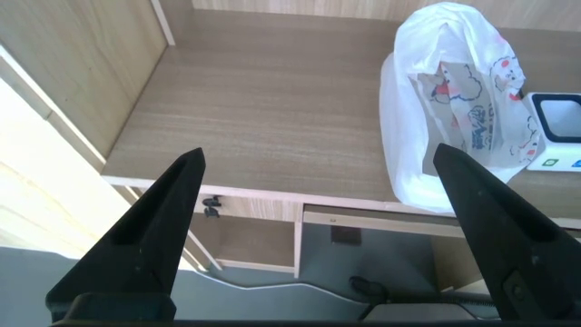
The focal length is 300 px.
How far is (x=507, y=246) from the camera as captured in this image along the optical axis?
3.36 inches

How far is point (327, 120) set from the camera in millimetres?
509

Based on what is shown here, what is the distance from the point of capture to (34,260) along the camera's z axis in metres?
1.101

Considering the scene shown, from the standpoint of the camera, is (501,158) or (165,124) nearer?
(501,158)

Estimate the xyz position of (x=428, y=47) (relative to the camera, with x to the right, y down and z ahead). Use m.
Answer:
(0.247, -0.210, 0.516)

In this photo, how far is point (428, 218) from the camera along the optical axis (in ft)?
1.664

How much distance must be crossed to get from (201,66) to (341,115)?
0.948ft

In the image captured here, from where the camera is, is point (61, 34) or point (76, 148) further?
point (76, 148)

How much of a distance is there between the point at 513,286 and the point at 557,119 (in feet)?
1.647

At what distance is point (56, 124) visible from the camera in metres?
0.380

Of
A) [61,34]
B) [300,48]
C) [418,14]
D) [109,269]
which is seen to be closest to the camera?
[109,269]

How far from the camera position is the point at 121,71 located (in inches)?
19.01

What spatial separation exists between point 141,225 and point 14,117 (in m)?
0.404

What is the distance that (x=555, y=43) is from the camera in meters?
0.634

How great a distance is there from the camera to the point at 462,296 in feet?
3.327

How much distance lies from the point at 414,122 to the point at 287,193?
193 mm

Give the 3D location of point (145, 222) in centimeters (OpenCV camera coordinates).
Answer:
(-4.3, 1.6, 9.1)

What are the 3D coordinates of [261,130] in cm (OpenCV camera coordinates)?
(-4.0, -6.3, 49.5)

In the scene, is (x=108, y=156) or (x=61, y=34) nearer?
(x=61, y=34)

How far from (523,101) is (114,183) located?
646 mm

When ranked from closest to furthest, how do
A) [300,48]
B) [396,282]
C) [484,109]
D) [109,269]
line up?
1. [109,269]
2. [484,109]
3. [300,48]
4. [396,282]

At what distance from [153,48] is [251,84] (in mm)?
201

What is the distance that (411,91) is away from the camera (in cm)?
38.1
